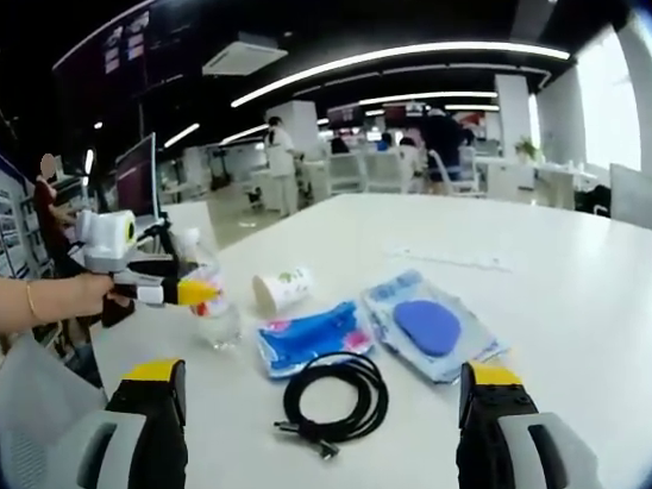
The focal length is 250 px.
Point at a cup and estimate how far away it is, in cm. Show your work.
Location: (281, 289)
Edge pixels: (280, 274), (286, 309)
Span in the image = √((286 − 280)² + (309 − 274)²) = 36 px
Real span ≈ 5.5 cm
Depth = focal length × real span ÷ span in the image = 250 × 5.5 ÷ 36 = 38.2 cm
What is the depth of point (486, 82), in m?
3.69
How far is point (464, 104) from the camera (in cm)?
428.8
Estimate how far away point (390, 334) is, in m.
0.30
